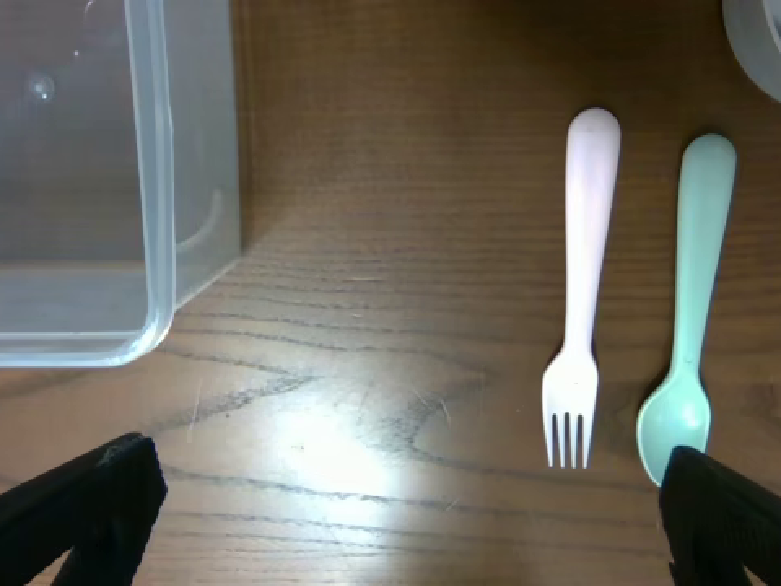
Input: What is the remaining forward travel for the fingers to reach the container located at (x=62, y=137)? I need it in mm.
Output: 169 millimetres
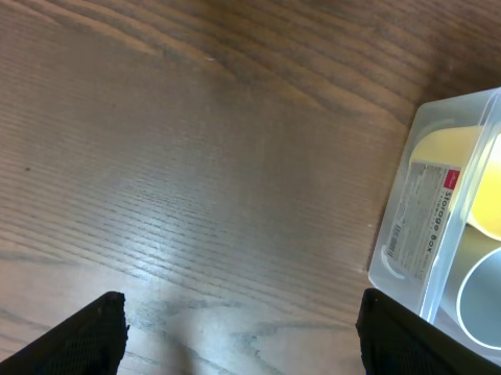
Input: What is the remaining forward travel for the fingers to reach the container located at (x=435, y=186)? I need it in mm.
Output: 132 millimetres
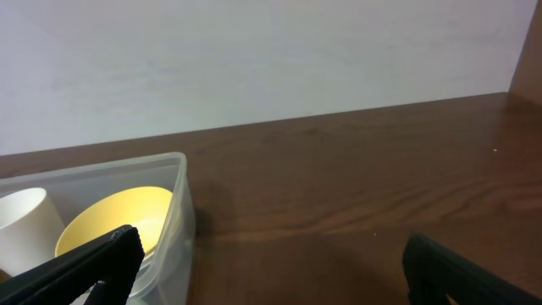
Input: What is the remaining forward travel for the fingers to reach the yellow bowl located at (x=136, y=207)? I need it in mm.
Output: 194 millimetres
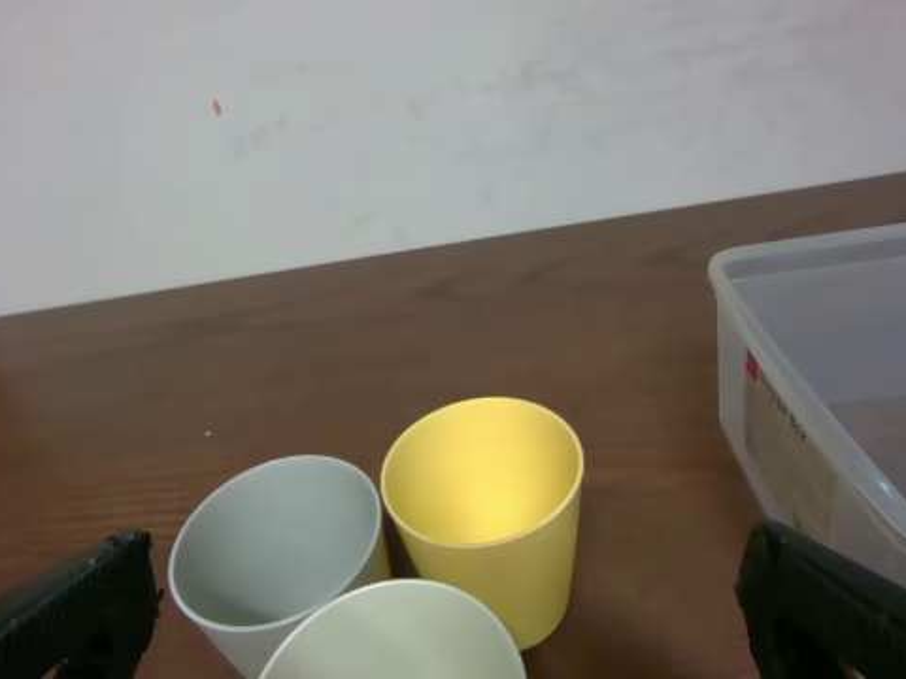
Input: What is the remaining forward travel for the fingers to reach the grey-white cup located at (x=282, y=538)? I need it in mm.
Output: 128 millimetres
